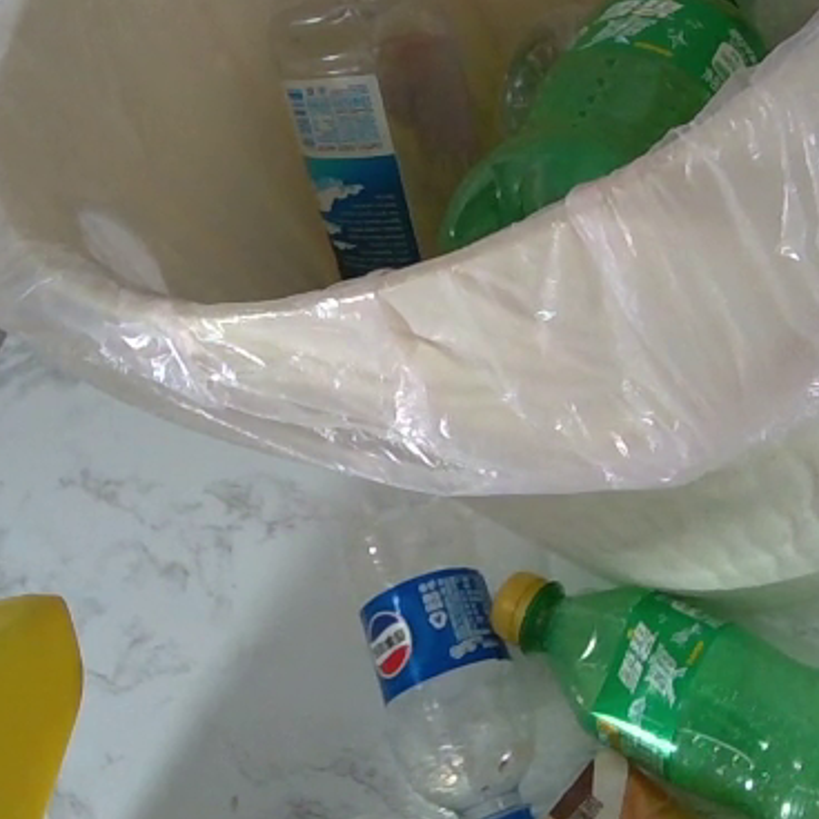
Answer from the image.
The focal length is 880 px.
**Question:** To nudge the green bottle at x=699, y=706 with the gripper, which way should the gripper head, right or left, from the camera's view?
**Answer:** right

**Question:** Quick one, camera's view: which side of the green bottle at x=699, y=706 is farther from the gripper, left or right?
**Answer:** right

